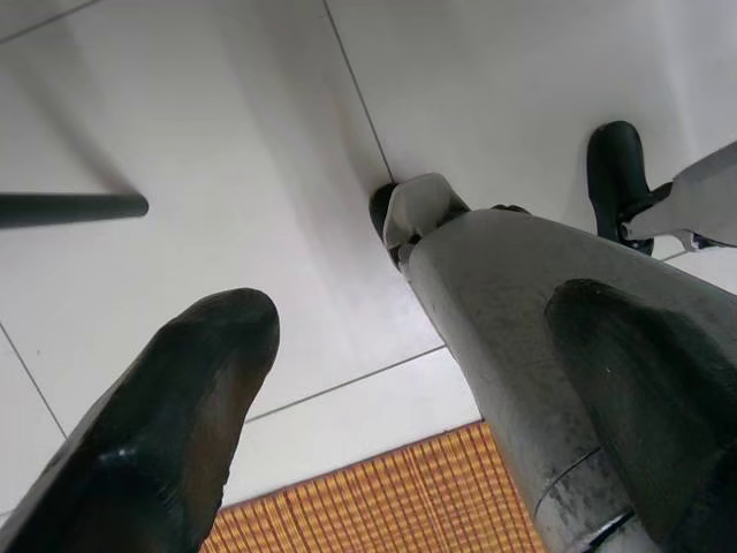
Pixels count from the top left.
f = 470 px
### Estimate the distance from the camera to point (275, 142).
a. 27.2 centimeters
b. 55.0 centimeters
b. 55.0 centimeters

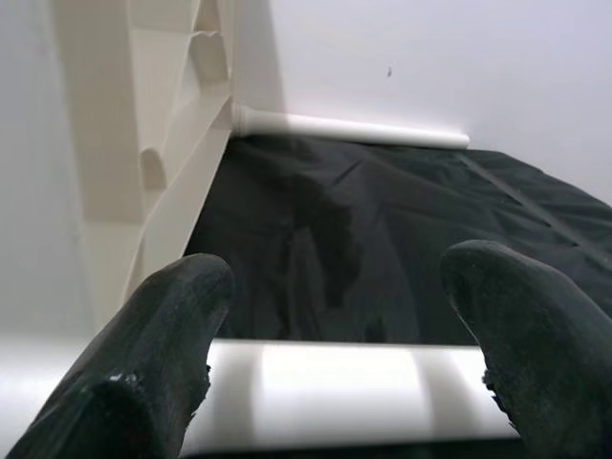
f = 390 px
### Estimate the distance from the camera to point (424, 153).
a. 13.6 centimeters
b. 59.1 centimeters
c. 28.4 centimeters
b. 59.1 centimeters

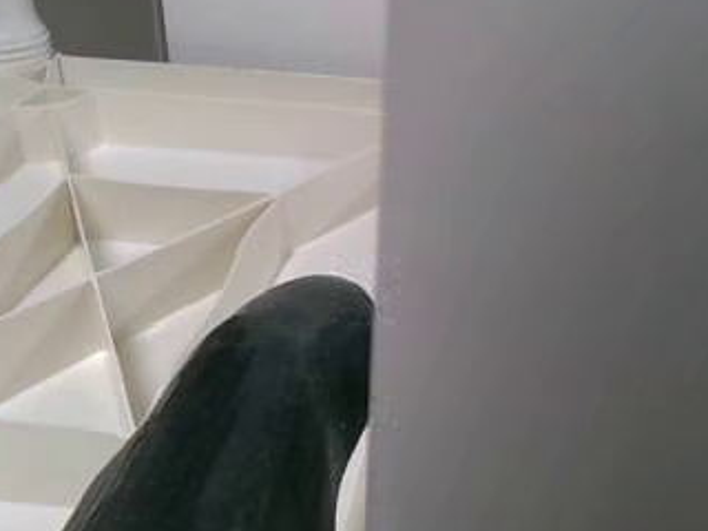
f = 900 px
### Estimate the distance from the camera to point (341, 359).
a. 3.9 centimeters
b. 8.1 centimeters
c. 1.9 centimeters
b. 8.1 centimeters

